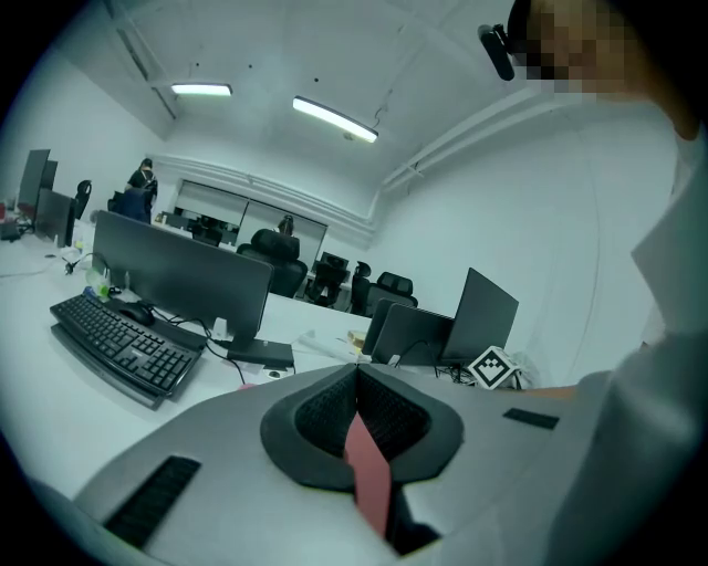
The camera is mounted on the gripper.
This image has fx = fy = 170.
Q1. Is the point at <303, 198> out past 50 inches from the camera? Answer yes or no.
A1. yes

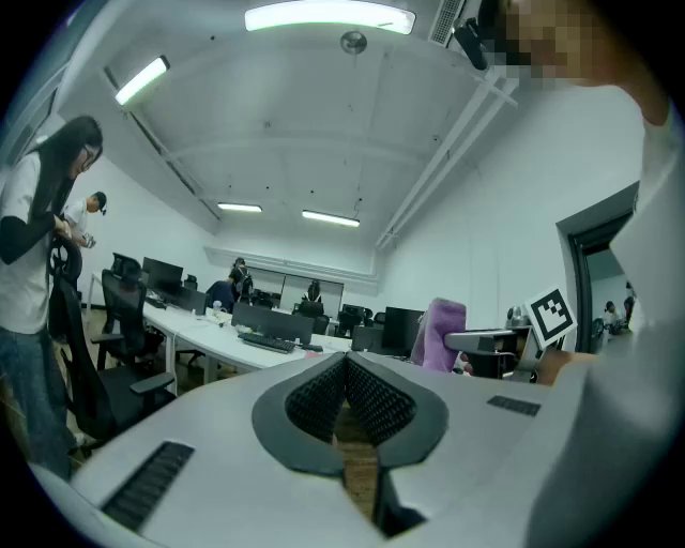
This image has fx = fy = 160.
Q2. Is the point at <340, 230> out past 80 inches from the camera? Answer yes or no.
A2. yes

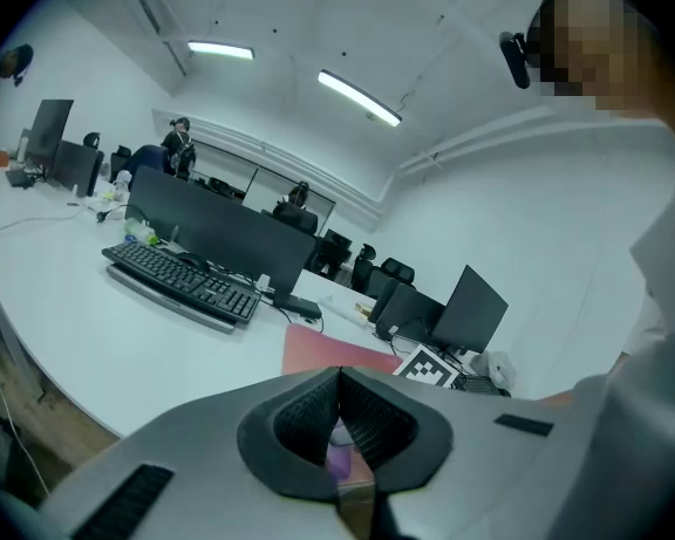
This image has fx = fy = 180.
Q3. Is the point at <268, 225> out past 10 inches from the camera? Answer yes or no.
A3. yes

